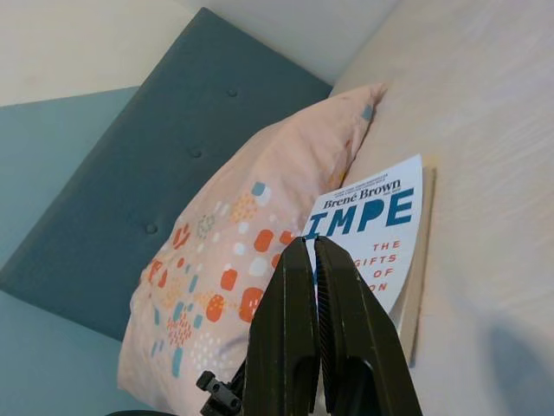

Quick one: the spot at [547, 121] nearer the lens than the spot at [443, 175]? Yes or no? yes
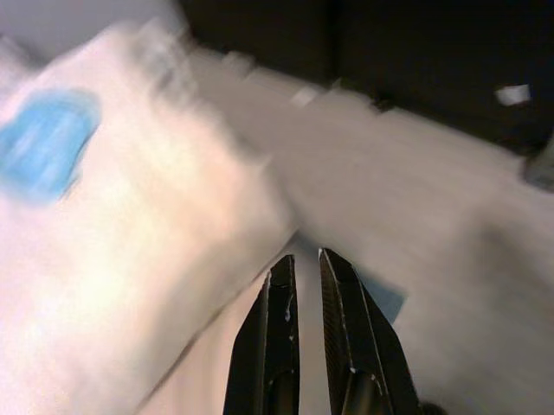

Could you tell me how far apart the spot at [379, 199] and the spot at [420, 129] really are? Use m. 0.199
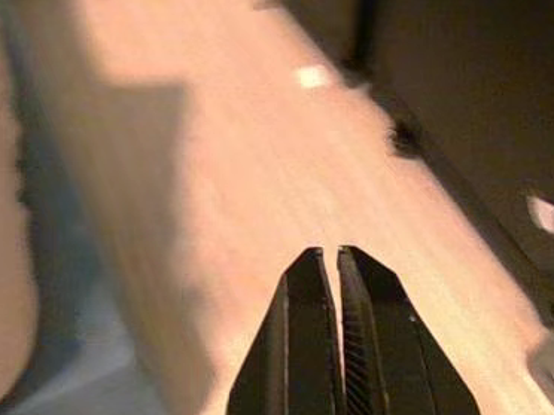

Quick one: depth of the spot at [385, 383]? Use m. 0.074
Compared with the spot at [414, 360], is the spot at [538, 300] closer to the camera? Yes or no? no
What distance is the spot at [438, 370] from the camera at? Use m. 0.078
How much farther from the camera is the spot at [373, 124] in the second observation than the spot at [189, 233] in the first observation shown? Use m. 0.177
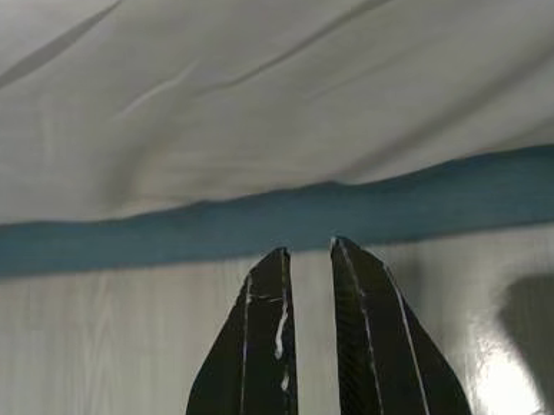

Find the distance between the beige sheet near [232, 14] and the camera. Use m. 0.151
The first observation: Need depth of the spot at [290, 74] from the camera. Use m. 1.024
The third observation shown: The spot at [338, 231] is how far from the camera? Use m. 0.843
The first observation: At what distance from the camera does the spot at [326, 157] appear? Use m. 0.578
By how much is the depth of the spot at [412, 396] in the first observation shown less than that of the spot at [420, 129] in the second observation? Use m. 0.752
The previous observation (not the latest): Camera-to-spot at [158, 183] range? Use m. 0.902
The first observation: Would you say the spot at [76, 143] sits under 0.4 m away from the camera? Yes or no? no
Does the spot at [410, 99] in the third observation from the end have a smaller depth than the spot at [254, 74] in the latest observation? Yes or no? no
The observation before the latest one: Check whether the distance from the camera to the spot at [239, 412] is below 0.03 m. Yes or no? no
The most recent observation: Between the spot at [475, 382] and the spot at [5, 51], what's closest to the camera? spot at [5, 51]
